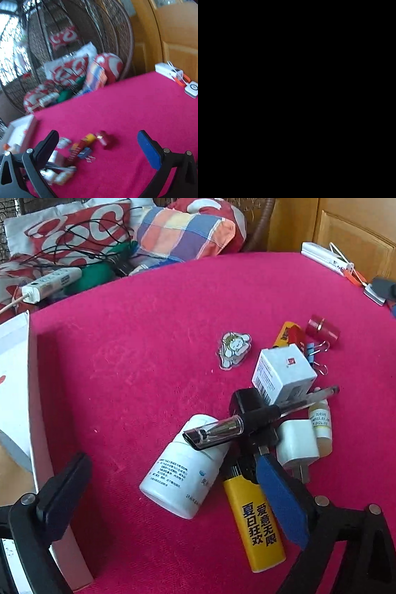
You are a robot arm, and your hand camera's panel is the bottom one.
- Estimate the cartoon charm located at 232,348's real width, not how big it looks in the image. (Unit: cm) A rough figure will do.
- Just about 3 centimetres.
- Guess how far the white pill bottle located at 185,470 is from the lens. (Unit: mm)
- Roughly 107 millimetres.
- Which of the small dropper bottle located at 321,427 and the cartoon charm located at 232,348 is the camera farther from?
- The cartoon charm lies farther out.
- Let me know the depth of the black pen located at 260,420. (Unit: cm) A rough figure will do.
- 12 centimetres from the camera.
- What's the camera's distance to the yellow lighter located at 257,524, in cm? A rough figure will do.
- Close to 11 centimetres.
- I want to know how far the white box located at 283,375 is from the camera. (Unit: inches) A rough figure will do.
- It's roughly 5 inches from the lens.
